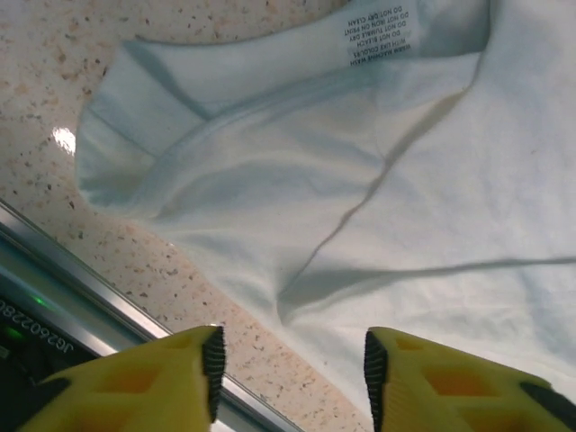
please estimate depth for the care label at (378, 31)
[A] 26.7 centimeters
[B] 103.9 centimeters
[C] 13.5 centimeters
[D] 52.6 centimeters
[C] 13.5 centimeters

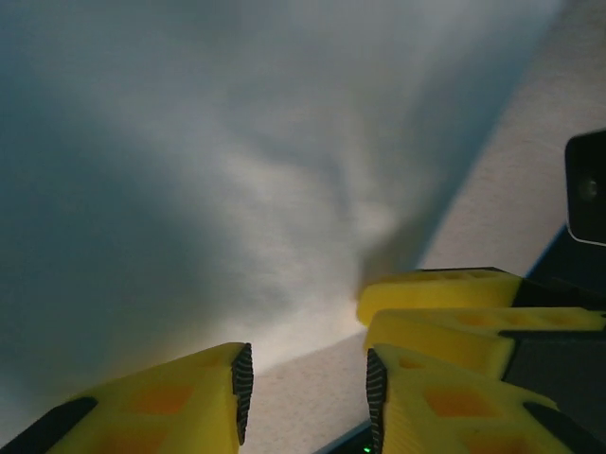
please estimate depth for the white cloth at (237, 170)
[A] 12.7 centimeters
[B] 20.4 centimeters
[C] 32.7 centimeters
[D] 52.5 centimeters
[A] 12.7 centimeters

